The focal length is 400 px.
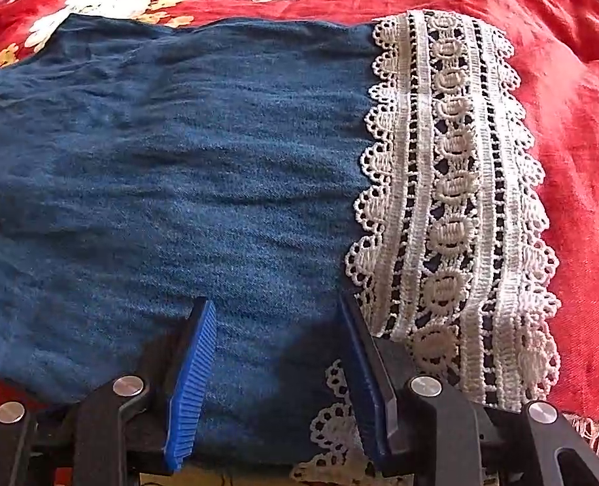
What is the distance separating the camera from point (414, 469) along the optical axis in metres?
0.068

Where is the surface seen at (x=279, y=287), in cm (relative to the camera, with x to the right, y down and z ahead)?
(-0.6, 1.4, 12.5)

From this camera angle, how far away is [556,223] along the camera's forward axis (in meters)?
0.131

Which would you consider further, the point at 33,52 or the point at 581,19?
the point at 33,52

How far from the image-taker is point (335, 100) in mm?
163

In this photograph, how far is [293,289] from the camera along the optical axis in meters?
0.124

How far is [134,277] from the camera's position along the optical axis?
131mm

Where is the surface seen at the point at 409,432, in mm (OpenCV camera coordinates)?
(22, 38, 72)

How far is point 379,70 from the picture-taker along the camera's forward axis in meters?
0.167

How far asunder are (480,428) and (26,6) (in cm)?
54.1

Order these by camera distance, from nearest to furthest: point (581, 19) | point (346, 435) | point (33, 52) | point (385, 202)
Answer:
point (346, 435), point (385, 202), point (581, 19), point (33, 52)

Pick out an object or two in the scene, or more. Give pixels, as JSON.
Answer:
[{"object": "white lace hem", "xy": [450, 200]}]

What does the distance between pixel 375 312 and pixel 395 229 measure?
29 millimetres

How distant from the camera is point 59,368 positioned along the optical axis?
117 mm

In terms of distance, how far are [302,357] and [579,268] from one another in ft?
0.341

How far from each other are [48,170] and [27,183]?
0.041ft

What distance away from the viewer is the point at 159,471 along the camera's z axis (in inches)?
2.57

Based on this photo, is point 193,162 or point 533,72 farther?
point 533,72
